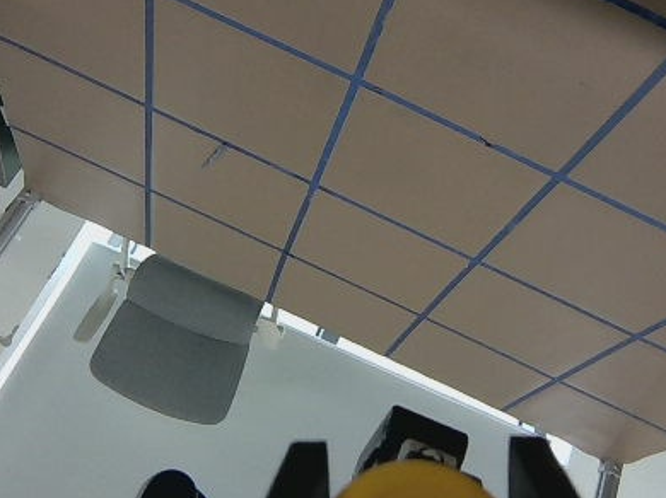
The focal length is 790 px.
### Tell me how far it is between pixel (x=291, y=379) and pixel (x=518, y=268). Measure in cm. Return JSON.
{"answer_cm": 150.2}

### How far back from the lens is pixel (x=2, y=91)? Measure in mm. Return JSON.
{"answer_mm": 1155}

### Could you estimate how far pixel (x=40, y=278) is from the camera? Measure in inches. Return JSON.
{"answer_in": 98.2}

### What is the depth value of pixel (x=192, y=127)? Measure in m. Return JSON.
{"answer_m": 1.040}

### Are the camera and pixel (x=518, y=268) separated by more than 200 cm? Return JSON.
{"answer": false}

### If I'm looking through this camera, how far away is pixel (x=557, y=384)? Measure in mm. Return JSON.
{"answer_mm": 1306}

